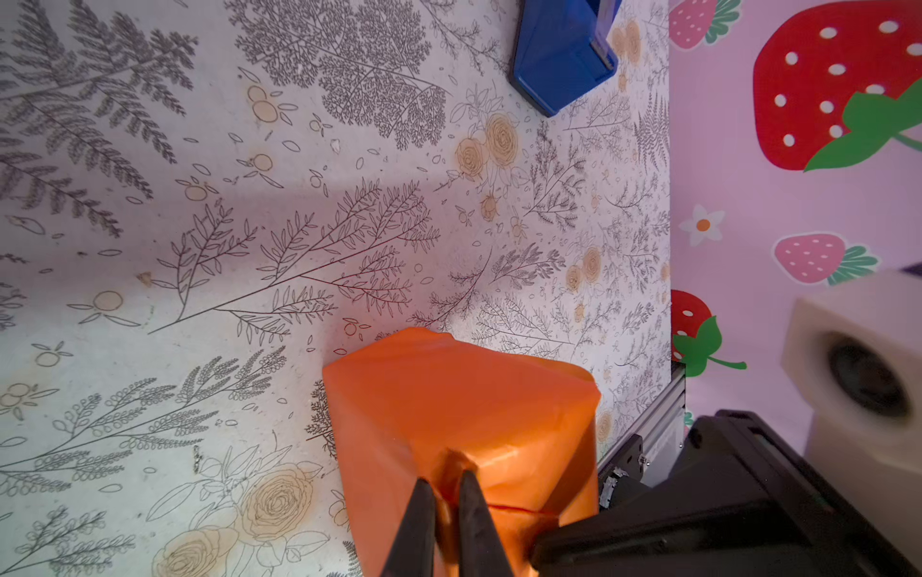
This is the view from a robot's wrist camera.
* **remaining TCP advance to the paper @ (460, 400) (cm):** 3.3
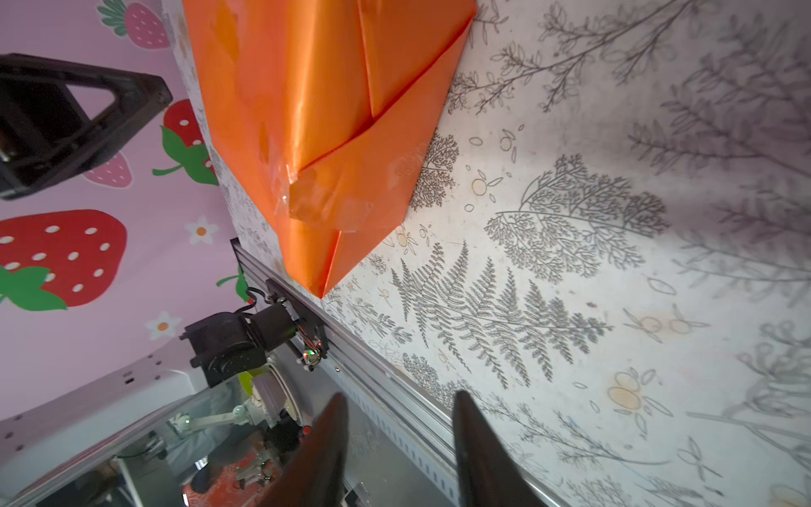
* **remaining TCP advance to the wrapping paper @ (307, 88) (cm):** 4.5
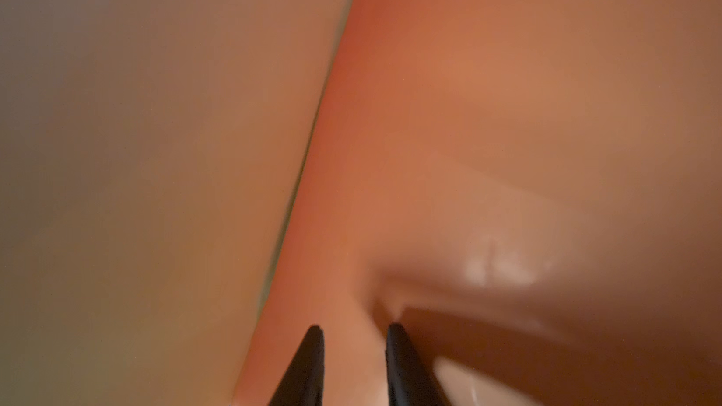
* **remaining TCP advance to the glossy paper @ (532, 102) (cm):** 0.7
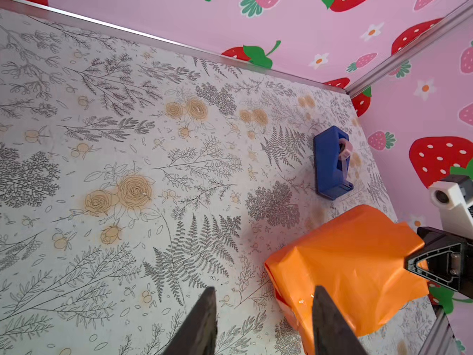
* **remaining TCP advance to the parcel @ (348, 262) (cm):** 15.8
